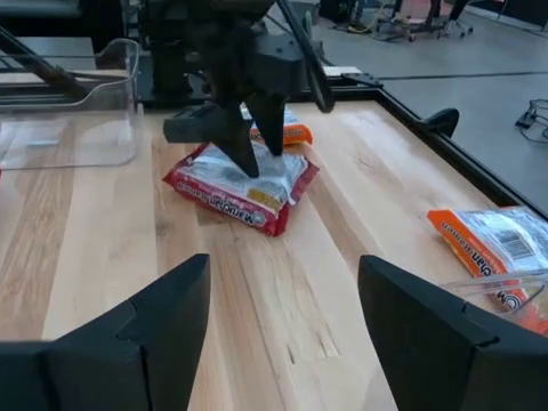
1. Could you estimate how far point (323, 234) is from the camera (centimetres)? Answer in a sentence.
I'd estimate 39.3 cm.
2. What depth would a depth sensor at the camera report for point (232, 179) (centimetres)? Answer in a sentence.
It's about 38.4 cm away.
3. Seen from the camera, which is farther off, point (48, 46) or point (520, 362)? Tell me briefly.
point (48, 46)
